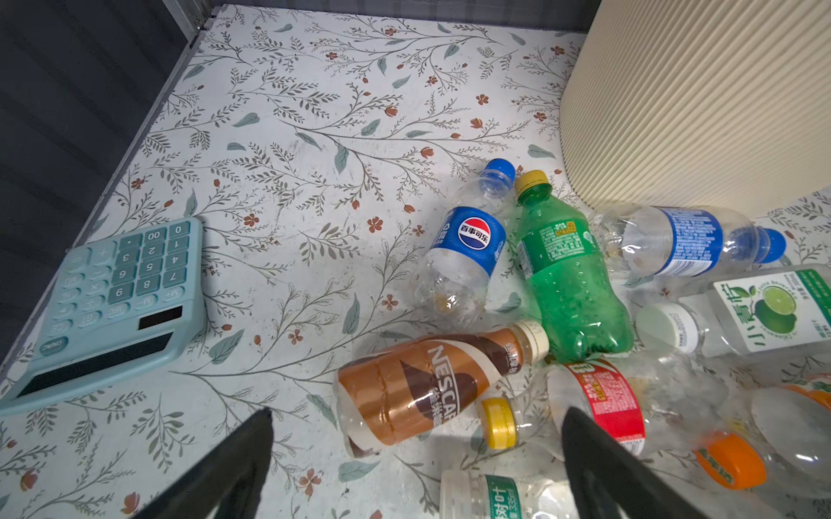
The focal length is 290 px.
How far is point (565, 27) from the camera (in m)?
0.454
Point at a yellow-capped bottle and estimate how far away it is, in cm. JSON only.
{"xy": [497, 422], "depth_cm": 19.5}
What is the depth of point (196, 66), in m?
0.386
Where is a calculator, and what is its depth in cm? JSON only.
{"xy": [117, 292], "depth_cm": 24.6}
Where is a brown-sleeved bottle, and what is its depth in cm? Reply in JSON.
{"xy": [422, 386], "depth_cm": 18.9}
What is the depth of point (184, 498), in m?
0.061
